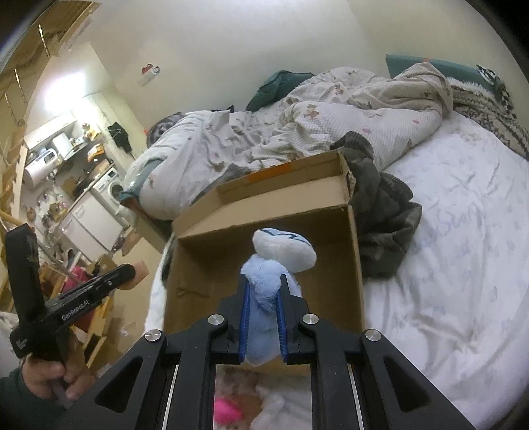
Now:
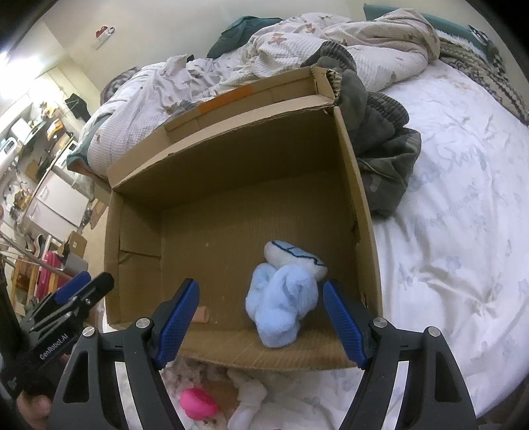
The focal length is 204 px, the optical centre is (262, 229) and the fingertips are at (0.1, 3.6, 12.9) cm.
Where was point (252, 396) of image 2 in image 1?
[273, 405]
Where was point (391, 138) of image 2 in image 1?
[397, 214]
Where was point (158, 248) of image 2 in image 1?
[208, 289]
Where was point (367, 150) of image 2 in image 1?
[376, 225]
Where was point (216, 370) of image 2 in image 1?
[246, 385]
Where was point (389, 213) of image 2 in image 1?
[390, 274]
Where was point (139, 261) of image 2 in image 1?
[192, 297]
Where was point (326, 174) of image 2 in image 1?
[344, 245]
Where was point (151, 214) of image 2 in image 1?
[204, 262]
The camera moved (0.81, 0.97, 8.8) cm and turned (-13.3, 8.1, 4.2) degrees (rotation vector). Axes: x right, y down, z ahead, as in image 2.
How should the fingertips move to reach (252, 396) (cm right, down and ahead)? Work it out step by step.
Same point in image 1: (273, 405)
Lens distortion: too large to triangulate
Estimated depth ≈ 16.5 cm
Right of the camera ≈ -1.1 cm
Down from the camera ≈ 18.1 cm
From the fingertips = (right, down, depth) − fingertips = (-1.1, 18.1, 16.5) − (0.1, 3.6, 12.9) = (-1.2, 14.5, 3.6) cm
Between the fingers? no
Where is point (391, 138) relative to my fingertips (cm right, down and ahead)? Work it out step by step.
Same point in image 1: (397, 214)
Lens distortion: too large to triangulate
Estimated depth ≈ 19.2 cm
Right of the camera ≈ 15.6 cm
Down from the camera ≈ -10.9 cm
From the fingertips = (right, down, depth) − fingertips = (15.6, -10.9, 19.2) − (0.1, 3.6, 12.9) = (15.5, -14.5, 6.3) cm
Between the fingers? no
